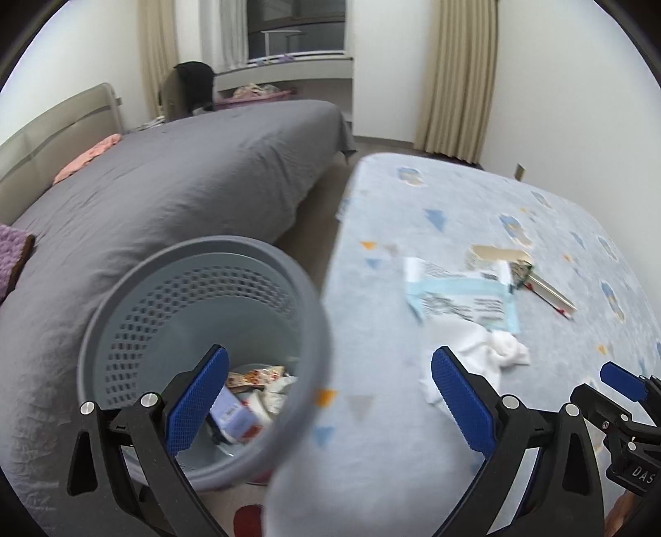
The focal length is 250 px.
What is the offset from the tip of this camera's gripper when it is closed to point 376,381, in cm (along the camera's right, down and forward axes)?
(3.4, 4.3, 4.5)

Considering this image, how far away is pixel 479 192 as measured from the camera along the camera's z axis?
0.398m

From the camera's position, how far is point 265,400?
13.23 inches

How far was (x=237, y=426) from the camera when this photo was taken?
0.260 m

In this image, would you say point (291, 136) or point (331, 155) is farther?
point (331, 155)

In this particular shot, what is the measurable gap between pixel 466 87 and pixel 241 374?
6.766ft

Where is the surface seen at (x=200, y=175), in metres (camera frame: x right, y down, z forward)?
(-0.256, -0.196, 0.419)

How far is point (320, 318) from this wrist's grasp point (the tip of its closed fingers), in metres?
0.065

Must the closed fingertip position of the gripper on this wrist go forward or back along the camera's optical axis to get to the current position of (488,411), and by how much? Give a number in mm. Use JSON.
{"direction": "back", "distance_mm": 69}

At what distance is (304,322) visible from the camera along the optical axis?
0.188 meters

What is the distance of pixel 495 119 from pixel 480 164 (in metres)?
0.418

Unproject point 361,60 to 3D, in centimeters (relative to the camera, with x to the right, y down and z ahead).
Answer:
(22.8, -163.5, 139.8)

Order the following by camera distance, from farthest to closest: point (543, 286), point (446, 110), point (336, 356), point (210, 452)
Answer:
point (446, 110), point (210, 452), point (543, 286), point (336, 356)

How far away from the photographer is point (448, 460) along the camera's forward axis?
0.420 ft

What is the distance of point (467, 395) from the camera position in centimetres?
7.4

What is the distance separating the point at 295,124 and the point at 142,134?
120.0 centimetres

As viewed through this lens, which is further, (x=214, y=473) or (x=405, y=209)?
(x=405, y=209)

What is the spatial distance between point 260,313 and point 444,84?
1917 mm

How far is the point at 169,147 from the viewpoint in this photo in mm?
611

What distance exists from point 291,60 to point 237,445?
280.4 cm

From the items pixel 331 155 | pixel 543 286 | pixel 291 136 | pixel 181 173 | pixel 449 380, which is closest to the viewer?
pixel 449 380

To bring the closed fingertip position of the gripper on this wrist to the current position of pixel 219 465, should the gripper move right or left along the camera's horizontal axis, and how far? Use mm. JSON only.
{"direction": "left", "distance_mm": 68}

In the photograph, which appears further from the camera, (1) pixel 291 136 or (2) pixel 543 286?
(1) pixel 291 136

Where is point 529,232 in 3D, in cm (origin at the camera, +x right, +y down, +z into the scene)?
(32.4, -7.2, 31.8)

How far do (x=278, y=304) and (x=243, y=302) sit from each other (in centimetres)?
6.4

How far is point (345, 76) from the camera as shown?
1646 millimetres

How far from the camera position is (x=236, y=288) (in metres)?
0.310
